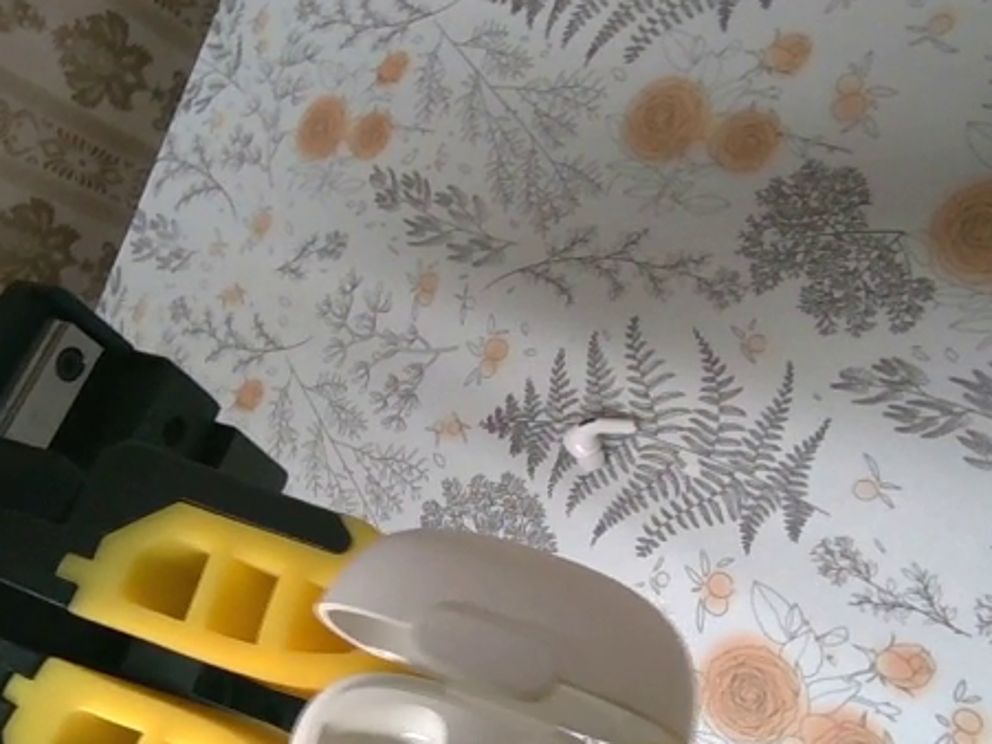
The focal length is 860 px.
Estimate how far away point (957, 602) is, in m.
0.303
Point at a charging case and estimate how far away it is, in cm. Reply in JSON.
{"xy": [533, 654], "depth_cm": 8.8}
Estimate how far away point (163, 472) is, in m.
0.124
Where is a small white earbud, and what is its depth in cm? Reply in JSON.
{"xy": [581, 441], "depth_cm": 37.4}
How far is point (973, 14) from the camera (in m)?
0.326
